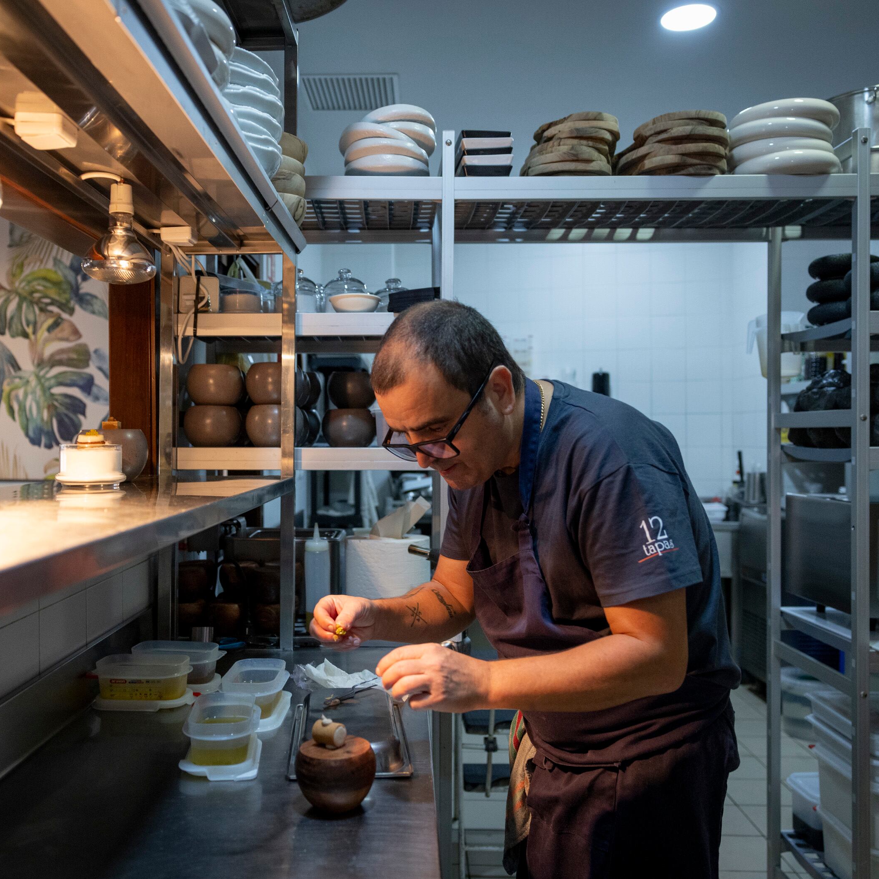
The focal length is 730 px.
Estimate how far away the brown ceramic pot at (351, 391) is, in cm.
245.5
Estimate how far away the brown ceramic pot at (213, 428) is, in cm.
226.0
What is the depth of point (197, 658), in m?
1.939
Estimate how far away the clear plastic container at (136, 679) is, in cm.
179.7
